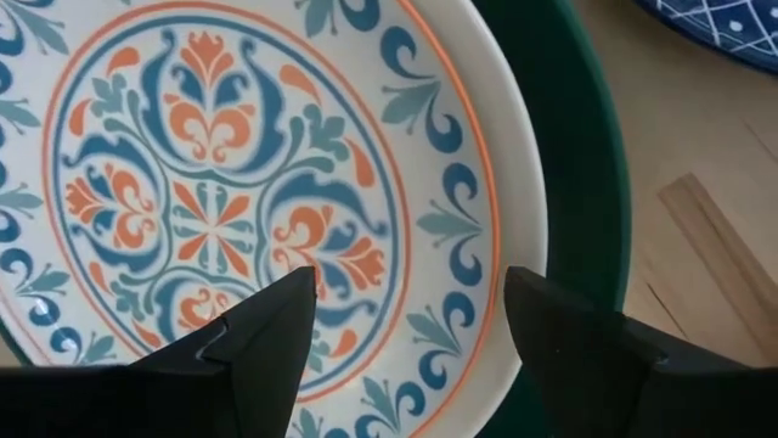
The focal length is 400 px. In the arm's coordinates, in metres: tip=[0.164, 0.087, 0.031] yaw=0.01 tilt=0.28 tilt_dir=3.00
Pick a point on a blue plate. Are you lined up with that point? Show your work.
Blue plate: pixel (733, 24)
Going straight down, the gripper lands at: (433, 259)
Error right in the image ~ 0.068 m
Error up in the image ~ 0.065 m
Image right, in the arm's axes = (cos(yaw), sin(yaw)) = (cos(0.01), sin(0.01)) = (1.000, 0.010)
Image up, in the arm's axes = (-sin(yaw), cos(yaw)) = (-0.010, 1.000)
Move = error right * image right + error up * image up = 0.068 * (1.000, 0.010) + 0.065 * (-0.010, 1.000) = (0.067, 0.066) m
Goal = tip + move = (0.164, 0.087) + (0.067, 0.066) = (0.231, 0.153) m
Length of the move = sqrt(0.067**2 + 0.066**2) = 0.094 m
Lined up (within 0.02 m)? 0.094 >= 0.02, so no
